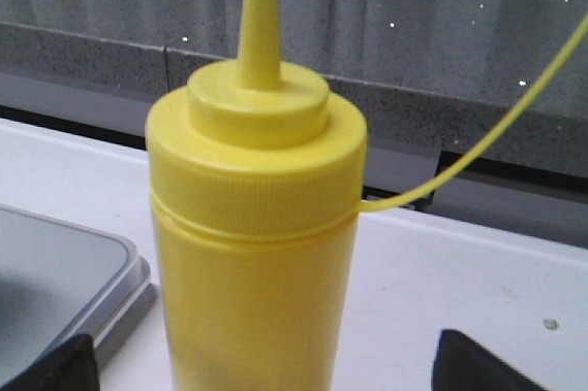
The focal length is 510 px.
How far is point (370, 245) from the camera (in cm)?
36.6
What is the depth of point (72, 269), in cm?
27.7
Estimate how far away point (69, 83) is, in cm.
46.5
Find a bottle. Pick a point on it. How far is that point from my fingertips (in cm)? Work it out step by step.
Where the fingertips would meet: pixel (278, 371), depth ≈ 11.7 cm
Bottle: pixel (255, 150), depth ≈ 12.4 cm
Ahead = object depth - fingertip depth = 12.4 - 11.7 = 0.7 cm
Right of the fingertips ≈ -0.5 cm
Down from the fingertips ≈ -5.2 cm
Distance = √(ahead² + right² + down²) = √(0.7² + (-0.5)² + (-5.2)²) = 5.3 cm
